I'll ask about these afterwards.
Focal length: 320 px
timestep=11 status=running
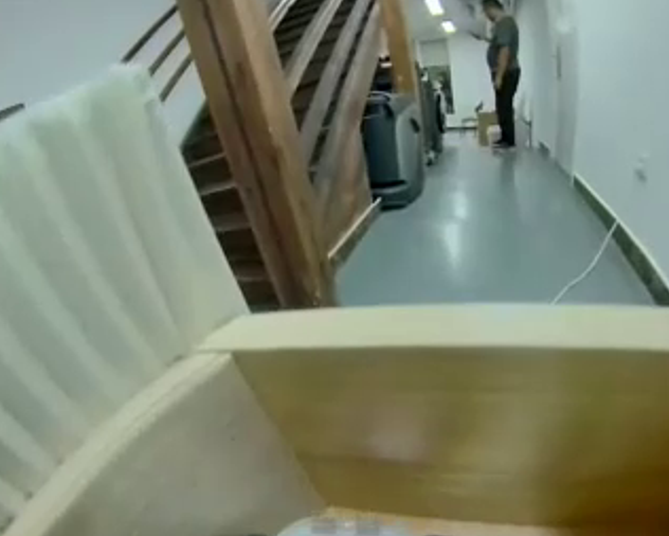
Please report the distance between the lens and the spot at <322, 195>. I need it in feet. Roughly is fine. That's 5 feet.
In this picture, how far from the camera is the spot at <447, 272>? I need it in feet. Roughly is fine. Roughly 4 feet from the viewpoint.
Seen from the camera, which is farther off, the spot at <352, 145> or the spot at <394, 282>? The spot at <352, 145> sits farther back.
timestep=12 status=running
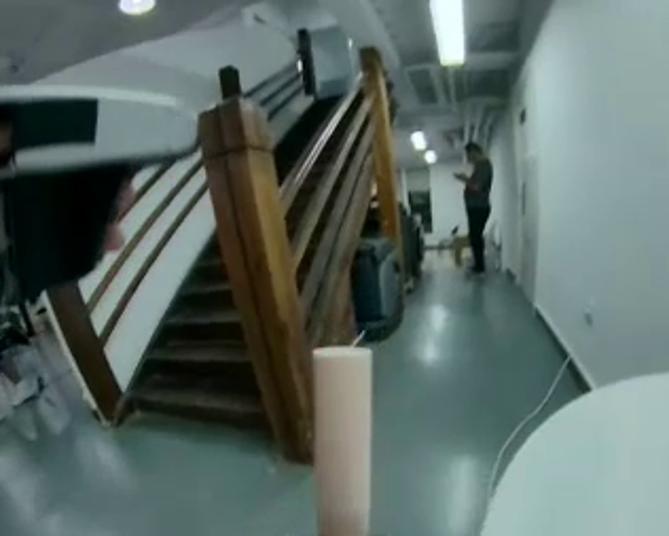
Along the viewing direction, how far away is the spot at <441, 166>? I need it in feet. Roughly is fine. Roughly 14 feet from the viewpoint.
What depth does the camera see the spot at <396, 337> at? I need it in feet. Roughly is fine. I'd say 8 feet.
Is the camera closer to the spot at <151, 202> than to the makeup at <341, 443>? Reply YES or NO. NO.
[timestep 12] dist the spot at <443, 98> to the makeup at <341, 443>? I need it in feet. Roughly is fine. Best guess: 14 feet.
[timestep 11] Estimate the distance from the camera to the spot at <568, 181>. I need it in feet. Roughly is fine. 7 feet from the camera.
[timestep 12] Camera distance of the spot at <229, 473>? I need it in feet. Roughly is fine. Close to 4 feet.
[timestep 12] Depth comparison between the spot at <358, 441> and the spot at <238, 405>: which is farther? That would be the spot at <238, 405>.
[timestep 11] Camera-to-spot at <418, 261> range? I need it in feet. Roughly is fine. Close to 5 feet.
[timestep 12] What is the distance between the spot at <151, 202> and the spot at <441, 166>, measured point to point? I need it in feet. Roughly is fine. 12 feet or so.
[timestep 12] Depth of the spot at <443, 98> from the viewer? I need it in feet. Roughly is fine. Its depth is about 12 feet.
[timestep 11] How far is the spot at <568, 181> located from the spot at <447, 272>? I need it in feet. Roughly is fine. I get 6 feet.
